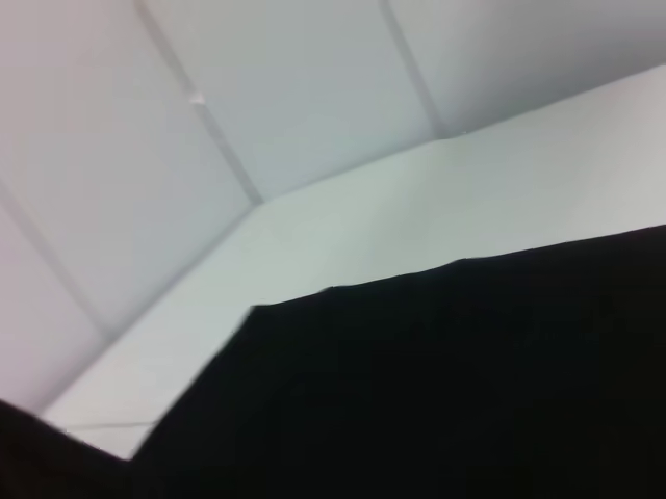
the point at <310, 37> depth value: 100.8 cm
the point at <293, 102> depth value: 108.3 cm
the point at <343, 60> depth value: 100.8 cm
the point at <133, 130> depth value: 103.8 cm
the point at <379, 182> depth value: 98.9 cm
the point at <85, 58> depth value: 98.8 cm
